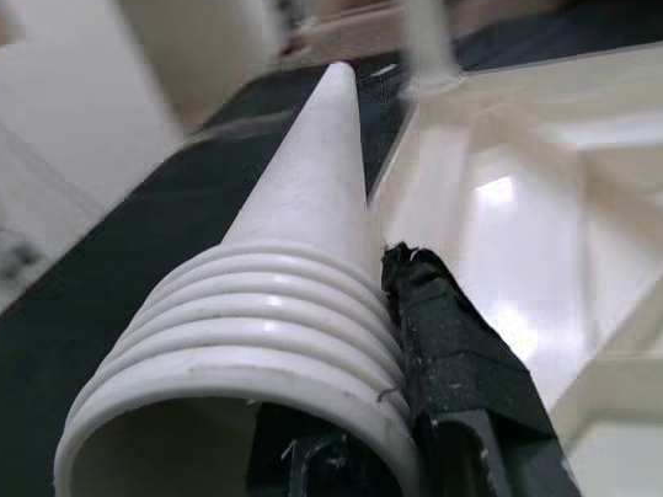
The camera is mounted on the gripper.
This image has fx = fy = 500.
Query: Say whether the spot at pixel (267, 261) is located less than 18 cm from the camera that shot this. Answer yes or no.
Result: yes
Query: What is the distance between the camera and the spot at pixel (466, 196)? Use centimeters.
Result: around 33.3 cm
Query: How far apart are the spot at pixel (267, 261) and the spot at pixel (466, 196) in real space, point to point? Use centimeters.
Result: around 27.9 cm
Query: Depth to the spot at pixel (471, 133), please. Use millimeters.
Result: around 401 mm
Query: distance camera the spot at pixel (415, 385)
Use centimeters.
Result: around 6.2 cm
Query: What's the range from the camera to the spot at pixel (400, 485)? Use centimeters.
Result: around 6.1 cm
